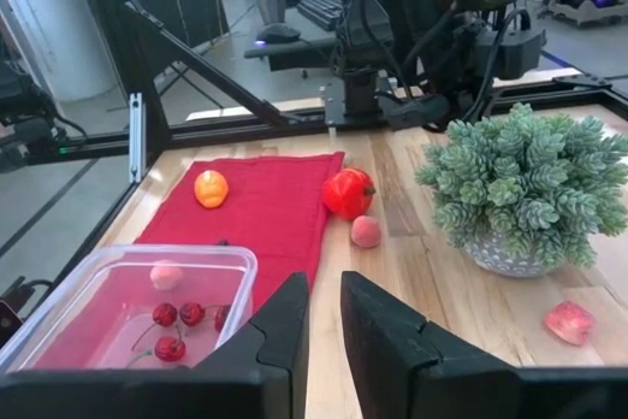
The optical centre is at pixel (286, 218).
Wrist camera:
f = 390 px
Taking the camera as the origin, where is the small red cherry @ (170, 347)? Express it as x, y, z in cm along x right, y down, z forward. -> (-9.7, 10.7, 32.4)
